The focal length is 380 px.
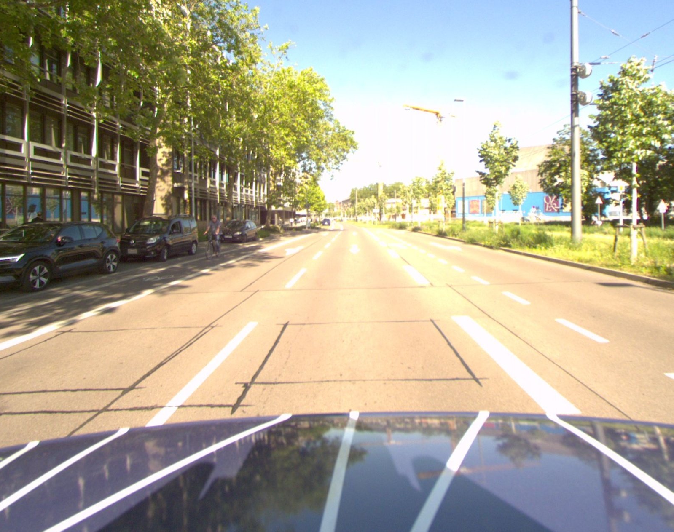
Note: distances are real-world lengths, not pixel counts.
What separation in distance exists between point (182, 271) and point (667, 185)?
1987 inches

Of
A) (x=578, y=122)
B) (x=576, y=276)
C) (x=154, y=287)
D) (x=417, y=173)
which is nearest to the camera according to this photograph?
(x=576, y=276)

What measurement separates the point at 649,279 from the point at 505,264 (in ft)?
14.0

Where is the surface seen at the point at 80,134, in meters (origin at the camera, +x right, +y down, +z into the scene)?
(-17.41, -9.07, 26.13)

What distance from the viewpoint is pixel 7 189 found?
2032 centimetres

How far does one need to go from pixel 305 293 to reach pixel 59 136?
2244 cm

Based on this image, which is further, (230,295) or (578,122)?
(578,122)

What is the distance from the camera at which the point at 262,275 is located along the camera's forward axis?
38.0 feet

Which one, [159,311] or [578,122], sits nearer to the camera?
[159,311]

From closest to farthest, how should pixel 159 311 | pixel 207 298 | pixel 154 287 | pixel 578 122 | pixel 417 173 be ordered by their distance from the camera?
pixel 159 311, pixel 207 298, pixel 154 287, pixel 578 122, pixel 417 173

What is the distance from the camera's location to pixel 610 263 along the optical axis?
10.3 meters

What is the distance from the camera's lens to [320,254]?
1747 cm

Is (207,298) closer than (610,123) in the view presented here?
Yes

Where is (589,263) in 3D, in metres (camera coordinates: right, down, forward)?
(7.04, -0.08, 10.39)

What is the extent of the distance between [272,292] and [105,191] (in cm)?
2161

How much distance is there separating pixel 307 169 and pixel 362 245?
18940 mm

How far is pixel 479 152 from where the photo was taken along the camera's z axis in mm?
19598

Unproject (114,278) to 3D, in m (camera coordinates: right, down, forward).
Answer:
(-6.68, 0.30, 12.08)

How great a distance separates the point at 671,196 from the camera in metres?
39.2

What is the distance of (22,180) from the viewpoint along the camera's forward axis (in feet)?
62.5

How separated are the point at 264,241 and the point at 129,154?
13.4 meters

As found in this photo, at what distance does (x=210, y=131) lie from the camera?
2431 cm

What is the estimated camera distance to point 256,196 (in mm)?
53706
